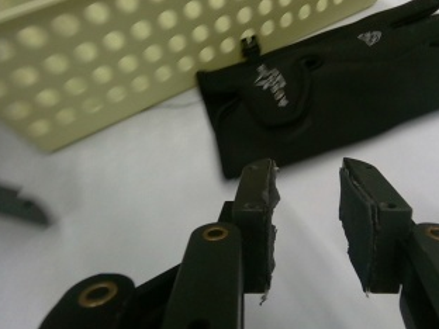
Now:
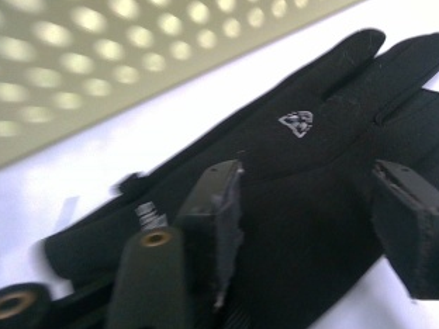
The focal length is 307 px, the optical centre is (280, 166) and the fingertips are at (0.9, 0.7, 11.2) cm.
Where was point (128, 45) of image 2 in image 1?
[191, 40]
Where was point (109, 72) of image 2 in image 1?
[175, 62]
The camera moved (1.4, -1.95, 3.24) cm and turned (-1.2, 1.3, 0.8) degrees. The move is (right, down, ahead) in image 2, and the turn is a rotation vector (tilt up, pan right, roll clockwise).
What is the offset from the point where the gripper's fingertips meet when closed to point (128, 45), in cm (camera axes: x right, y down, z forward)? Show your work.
Match in image 1: (191, 40)
Lens distortion: small
Without the rotation = (191, 40) rotated by (1.2, -1.3, -0.8) degrees = (181, 33)
Shift in x = 181 - 128 = 53 px
Pixels from centre = 181 - 280 = -99 px
Depth = (focal length × move right - pixels from centre × move ahead) / shift = (307 × 1.4 - (-99) × 3.24) / 53 = (429.8 - (-320.76)) / 53 = 750.56 / 53 = 14.2 cm
Right of the camera = (x - centre x) × depth / focal length = (128 - 280) × 14.2 / 307 = -7.0 cm
Down from the camera = (y - centre y) × depth / focal length = (45 - 166) × 14.2 / 307 = -5.6 cm
From the fingertips = (right, down, depth) - fingertips = (-7.0, -5.6, 14.2) - (0.9, 0.7, 11.2) = (-7.9, -6.3, 3.0) cm
If I closed now, would that point be between the fingertips? no
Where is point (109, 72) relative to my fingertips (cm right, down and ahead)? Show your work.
Match in image 1: (175, 62)
Lens distortion: small
Without the rotation = (175, 62) rotated by (1.2, -1.3, -0.8) degrees = (165, 55)
Shift in x = 165 - 109 = 56 px
Pixels from centre = 165 - 280 = -115 px
Depth = (focal length × move right - pixels from centre × move ahead) / shift = (307 × 1.4 - (-115) × 3.24) / 56 = (429.8 - (-372.6)) / 56 = 802.4 / 56 = 14.3 cm
Right of the camera ≈ -8.1 cm
Down from the camera ≈ -4.5 cm
From the fingertips = (right, down, depth) - fingertips = (-8.1, -4.5, 14.3) - (0.9, 0.7, 11.2) = (-9.0, -5.2, 3.1) cm
If I closed now, would that point be between the fingertips? no
